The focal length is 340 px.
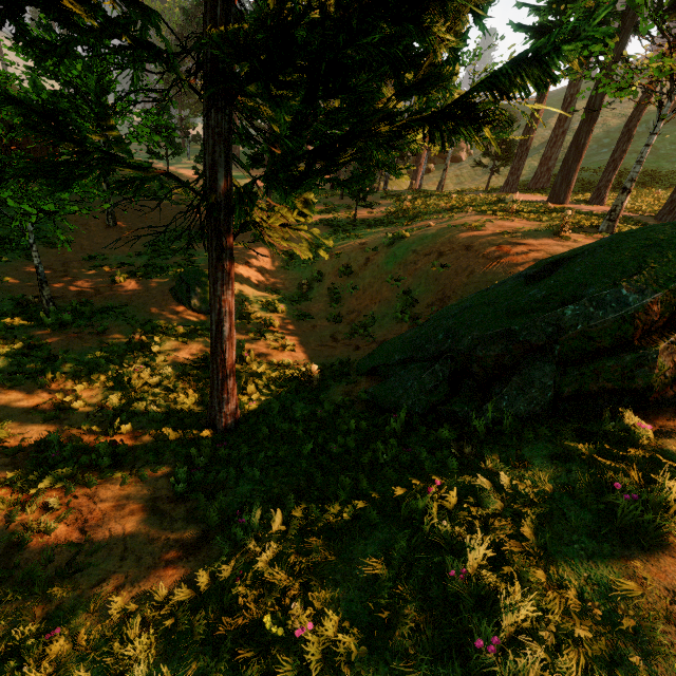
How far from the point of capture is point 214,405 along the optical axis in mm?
6684

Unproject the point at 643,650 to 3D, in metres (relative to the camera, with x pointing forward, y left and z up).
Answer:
(2.58, -2.34, -2.38)

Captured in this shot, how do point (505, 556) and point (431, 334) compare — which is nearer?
point (505, 556)

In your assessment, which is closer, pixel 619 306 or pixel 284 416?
pixel 619 306

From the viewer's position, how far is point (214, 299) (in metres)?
5.74

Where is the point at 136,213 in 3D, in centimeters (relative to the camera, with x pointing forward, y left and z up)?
(1783, 1061, 655)

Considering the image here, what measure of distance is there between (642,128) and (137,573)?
169 feet

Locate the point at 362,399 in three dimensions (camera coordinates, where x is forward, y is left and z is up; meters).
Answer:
(7.48, -0.55, -1.37)

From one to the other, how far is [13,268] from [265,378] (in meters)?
10.6

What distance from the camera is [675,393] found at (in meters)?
4.47

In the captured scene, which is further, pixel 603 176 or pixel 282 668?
pixel 603 176

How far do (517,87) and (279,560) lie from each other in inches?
206

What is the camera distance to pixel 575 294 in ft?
14.6

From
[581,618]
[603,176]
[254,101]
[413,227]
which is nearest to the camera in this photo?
[581,618]

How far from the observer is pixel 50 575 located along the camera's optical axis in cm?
404

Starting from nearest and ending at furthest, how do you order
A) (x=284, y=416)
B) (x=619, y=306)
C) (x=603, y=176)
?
(x=619, y=306) < (x=284, y=416) < (x=603, y=176)

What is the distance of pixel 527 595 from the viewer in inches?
118

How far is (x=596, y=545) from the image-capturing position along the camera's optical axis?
10.7 feet

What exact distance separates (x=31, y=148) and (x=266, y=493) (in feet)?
112

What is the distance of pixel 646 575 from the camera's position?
9.72ft

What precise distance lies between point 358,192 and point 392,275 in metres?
8.48

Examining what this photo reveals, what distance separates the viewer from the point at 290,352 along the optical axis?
33.9ft

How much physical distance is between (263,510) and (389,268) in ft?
30.9
